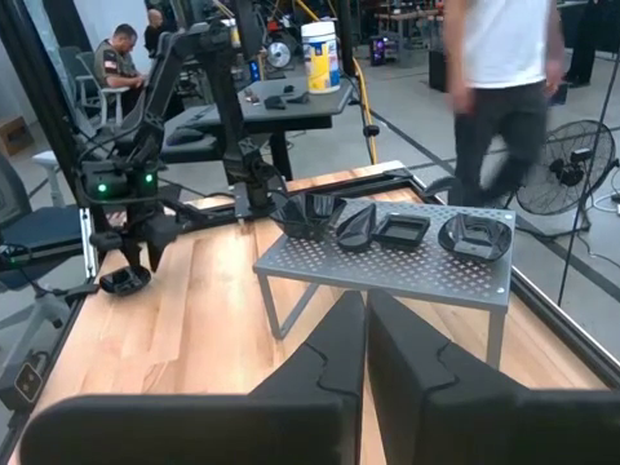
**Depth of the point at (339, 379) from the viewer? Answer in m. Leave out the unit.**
0.061

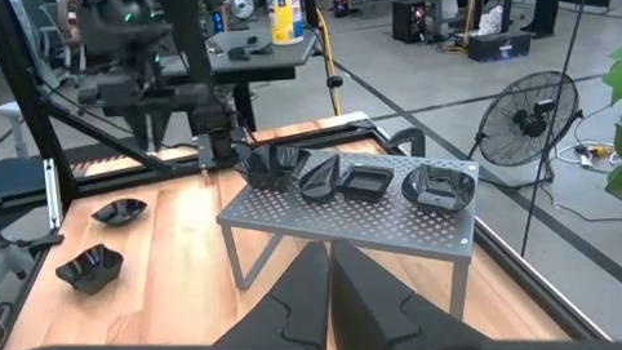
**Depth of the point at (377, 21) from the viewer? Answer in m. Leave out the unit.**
6.189

